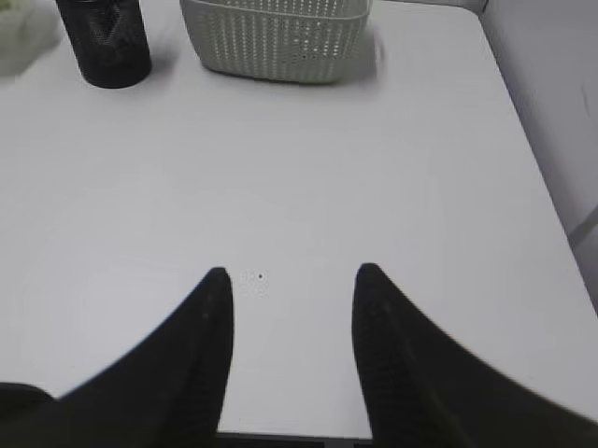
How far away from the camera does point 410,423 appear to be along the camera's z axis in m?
0.073

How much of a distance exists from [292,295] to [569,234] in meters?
0.271

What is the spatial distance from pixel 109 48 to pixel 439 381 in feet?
1.528

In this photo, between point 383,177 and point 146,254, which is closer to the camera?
point 146,254

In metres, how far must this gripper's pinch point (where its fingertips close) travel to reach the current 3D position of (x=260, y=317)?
0.230

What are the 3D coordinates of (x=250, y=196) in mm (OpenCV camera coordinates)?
(-45, -10, 411)

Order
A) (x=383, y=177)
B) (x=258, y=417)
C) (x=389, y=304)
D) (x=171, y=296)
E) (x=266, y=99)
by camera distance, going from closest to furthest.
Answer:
(x=389, y=304), (x=258, y=417), (x=171, y=296), (x=383, y=177), (x=266, y=99)

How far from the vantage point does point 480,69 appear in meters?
0.551

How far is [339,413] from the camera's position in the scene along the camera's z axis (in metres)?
0.307

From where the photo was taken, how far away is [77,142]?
43.3 centimetres

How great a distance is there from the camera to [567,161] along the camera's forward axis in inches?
17.50

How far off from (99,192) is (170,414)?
0.376 metres

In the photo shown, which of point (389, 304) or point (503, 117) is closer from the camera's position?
point (389, 304)

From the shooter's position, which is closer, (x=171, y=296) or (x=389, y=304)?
(x=389, y=304)

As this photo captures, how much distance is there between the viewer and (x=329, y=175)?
0.433m

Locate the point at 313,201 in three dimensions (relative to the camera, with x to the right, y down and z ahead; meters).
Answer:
(0.011, -0.005, 0.413)

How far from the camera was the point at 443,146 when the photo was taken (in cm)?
46.9

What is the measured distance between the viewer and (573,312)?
1.202 feet

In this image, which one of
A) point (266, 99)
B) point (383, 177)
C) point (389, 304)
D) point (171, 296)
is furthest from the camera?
point (266, 99)

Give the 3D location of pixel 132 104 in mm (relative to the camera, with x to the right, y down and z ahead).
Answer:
(-172, -105, 471)

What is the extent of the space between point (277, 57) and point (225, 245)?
0.707ft

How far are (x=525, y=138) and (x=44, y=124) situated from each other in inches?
19.01

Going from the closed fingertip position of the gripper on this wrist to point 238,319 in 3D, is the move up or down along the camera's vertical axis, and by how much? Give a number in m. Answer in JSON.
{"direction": "down", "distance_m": 0.058}

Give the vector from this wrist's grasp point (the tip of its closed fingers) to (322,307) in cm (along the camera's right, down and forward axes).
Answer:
(1.8, 5.2, 23.0)

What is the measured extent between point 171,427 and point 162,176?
375mm

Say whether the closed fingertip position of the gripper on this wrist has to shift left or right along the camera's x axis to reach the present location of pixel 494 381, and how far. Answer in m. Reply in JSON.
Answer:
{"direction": "right", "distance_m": 0.031}

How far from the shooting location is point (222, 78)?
507mm
